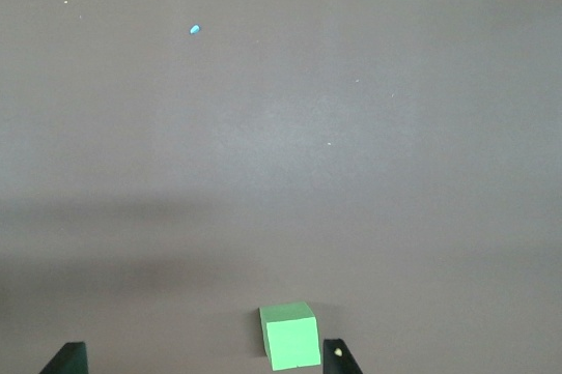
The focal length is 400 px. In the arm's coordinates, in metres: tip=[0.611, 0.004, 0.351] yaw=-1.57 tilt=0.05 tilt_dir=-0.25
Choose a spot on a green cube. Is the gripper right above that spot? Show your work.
Green cube: at (288, 324)
Where the gripper would land: (218, 227)
Offset right in the image ~ 0.082 m
Offset up in the image ~ -0.110 m
Image right, in the arm's axes = (cos(yaw), sin(yaw)) = (cos(-1.57), sin(-1.57)) = (0.001, -1.000)
Image up, in the arm's axes = (-sin(yaw), cos(yaw)) = (1.000, 0.001)
Move = offset right * image right + offset up * image up = 0.082 * (0.001, -1.000) + (-0.110) * (1.000, 0.001) = (-0.110, -0.082) m
Target = tip + move = (0.611, 0.004) + (-0.110, -0.082) = (0.501, -0.078) m
Length of the move = sqrt((-0.110)**2 + (-0.082)**2) = 0.137 m
Lined up (within 0.02 m)? 0.137 >= 0.02, so no
